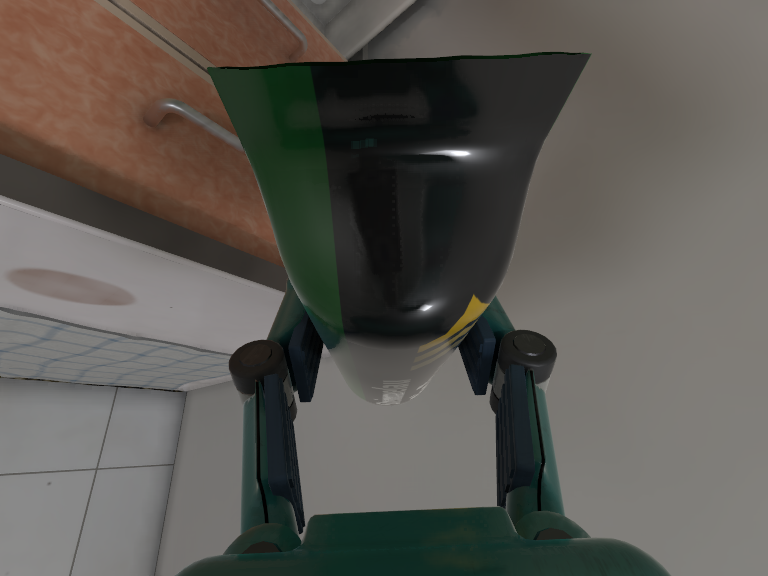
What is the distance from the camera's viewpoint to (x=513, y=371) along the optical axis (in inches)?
3.69

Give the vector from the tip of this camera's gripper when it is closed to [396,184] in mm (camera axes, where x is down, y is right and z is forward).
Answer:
(-28, 0, -73)

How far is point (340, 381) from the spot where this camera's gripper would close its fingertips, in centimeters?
37.4

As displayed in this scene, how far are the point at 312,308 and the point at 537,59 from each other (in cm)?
5.4

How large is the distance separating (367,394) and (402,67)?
0.12 meters

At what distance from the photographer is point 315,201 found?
0.208ft

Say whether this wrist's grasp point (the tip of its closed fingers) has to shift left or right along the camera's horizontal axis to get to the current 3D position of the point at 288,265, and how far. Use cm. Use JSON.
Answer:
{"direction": "left", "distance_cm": 2.0}

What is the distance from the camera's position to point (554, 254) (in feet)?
1.17

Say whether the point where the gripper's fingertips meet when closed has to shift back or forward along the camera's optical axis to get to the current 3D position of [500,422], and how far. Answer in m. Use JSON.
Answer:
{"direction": "back", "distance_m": 0.040}

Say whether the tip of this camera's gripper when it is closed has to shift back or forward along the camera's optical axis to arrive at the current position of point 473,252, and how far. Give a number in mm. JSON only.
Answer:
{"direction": "back", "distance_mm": 71}

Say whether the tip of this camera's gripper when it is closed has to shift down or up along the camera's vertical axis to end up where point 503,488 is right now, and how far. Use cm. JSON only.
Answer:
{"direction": "down", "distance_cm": 3.6}

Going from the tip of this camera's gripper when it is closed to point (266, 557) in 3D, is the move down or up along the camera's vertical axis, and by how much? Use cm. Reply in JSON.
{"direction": "down", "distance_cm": 2.8}

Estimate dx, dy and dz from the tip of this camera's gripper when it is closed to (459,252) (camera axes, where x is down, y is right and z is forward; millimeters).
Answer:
(-16, 12, -71)

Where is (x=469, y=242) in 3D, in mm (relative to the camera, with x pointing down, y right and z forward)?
(-8, 15, 65)

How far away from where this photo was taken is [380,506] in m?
0.39

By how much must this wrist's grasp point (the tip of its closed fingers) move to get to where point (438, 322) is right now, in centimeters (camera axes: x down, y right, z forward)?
(-0.3, 0.8, -6.9)

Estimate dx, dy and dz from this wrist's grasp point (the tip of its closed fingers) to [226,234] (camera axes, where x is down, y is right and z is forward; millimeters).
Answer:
(-55, -136, 173)

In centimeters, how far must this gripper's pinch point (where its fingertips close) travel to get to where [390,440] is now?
32.0

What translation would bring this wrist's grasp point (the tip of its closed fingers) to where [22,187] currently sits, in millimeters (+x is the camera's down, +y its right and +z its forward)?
(-62, -190, 52)

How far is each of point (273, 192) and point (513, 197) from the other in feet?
0.14
